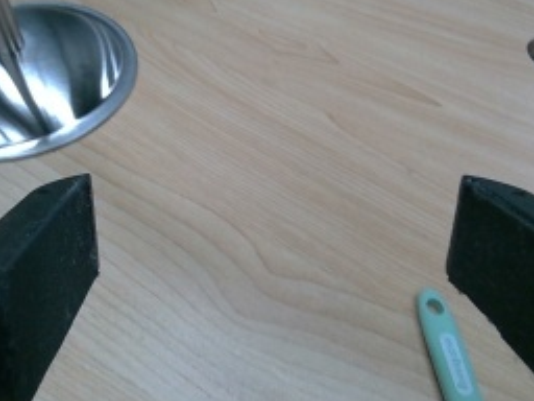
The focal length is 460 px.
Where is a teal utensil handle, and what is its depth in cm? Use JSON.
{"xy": [447, 349], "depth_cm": 18.7}
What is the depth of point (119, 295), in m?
0.201
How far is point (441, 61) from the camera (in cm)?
31.4
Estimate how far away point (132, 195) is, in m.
0.234
